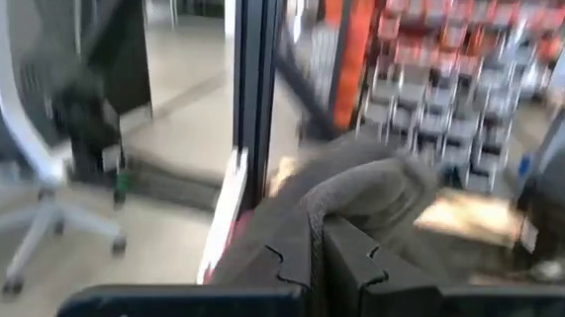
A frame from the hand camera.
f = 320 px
Question: what is distance of the point at (81, 247) to the camera
(Unit: metres)
Answer: Its depth is about 1.45 m.

Question: How far does the point at (465, 41) lie from the point of view of this shot (metres)?
Answer: That's 1.73 m.

Question: Distance of the point at (80, 166) from camera < 0.2 m?
Answer: no

Question: Depth of the point at (186, 48) from the viewer (metres)?
Answer: The point at (186, 48) sits about 4.51 m away.

Question: Tell me how far it is between the point at (80, 166) and the point at (31, 23). (Unit: metres)
Answer: roughly 0.89 m

Question: depth check: the point at (31, 23) beyond the point at (113, 202)?
Answer: no

Question: Can you estimate how far the point at (81, 247) is from the point at (465, 41) (metres)?
Answer: Approximately 2.19 m.

Question: distance camera the point at (30, 73)
(Unit: metres)
Answer: It's roughly 1.05 m from the lens.

